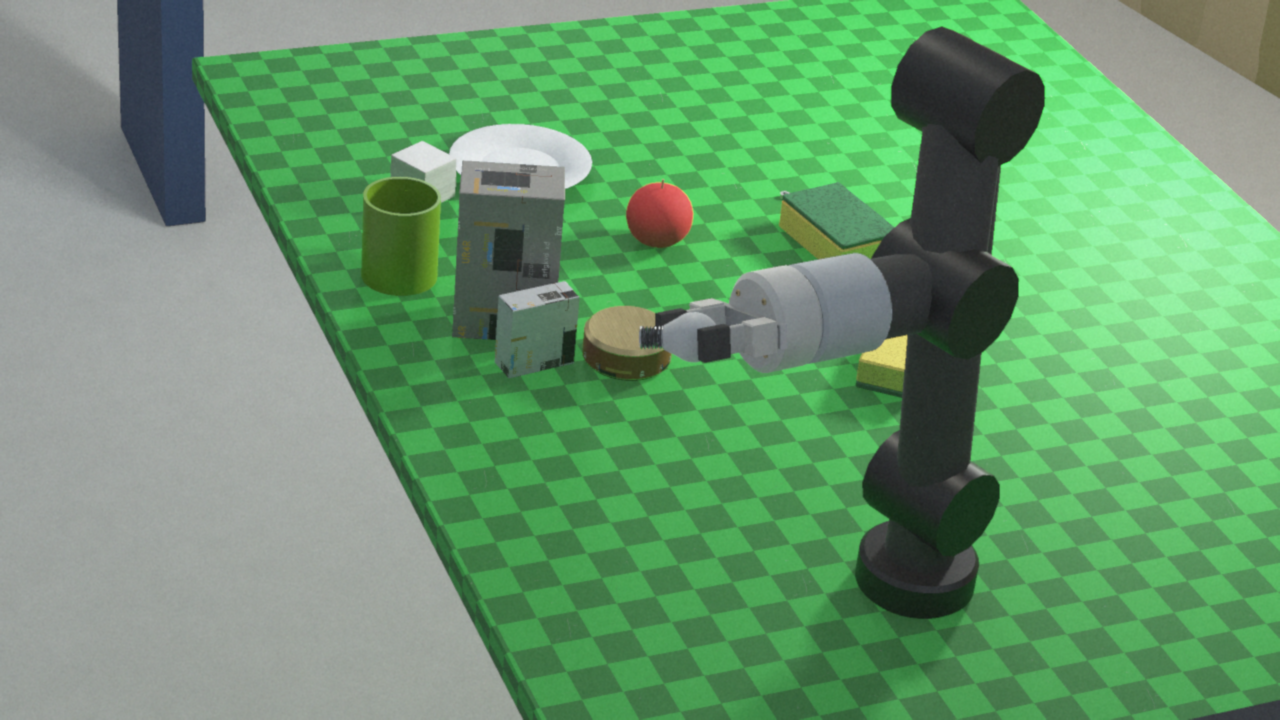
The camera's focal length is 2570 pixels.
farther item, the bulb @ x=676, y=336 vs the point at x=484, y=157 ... The point at x=484, y=157
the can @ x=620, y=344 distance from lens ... 2.40m
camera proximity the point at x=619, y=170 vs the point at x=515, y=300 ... The point at x=515, y=300
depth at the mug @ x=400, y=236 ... 2.47m
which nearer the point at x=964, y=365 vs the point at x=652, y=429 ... The point at x=964, y=365
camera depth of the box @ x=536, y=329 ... 2.39m
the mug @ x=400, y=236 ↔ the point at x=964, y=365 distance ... 0.67m
